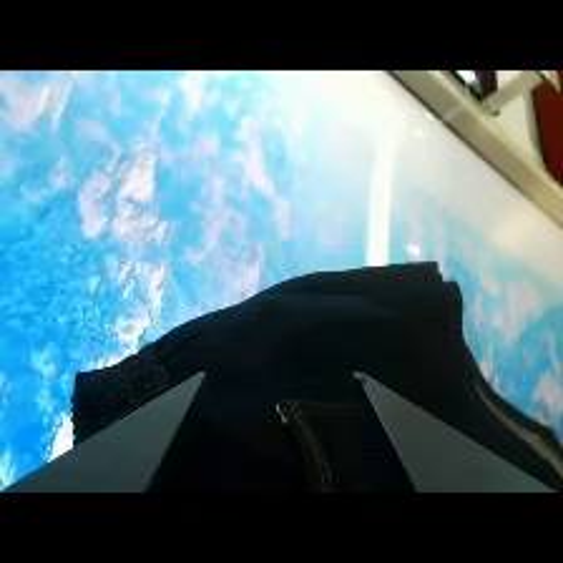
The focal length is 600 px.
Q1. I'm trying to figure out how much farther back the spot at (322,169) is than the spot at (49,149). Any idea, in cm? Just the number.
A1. 22.5

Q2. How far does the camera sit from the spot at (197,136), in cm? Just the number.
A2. 52.5

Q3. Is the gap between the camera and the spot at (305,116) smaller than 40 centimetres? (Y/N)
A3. N

